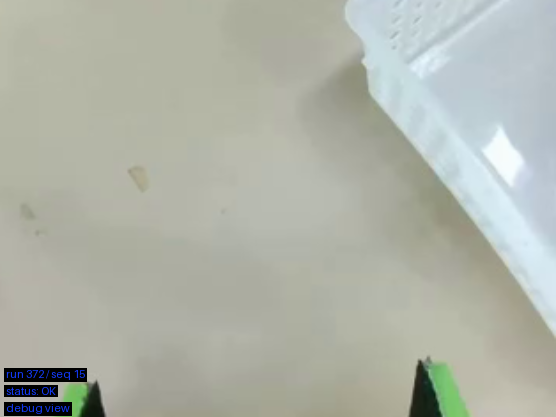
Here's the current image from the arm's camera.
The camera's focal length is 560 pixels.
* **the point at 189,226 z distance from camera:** 25.0 cm.
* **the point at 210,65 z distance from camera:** 26.1 cm.
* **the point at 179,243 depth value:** 24.9 cm.
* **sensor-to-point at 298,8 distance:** 26.2 cm.
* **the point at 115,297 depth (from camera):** 24.8 cm.
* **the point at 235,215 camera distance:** 24.9 cm.
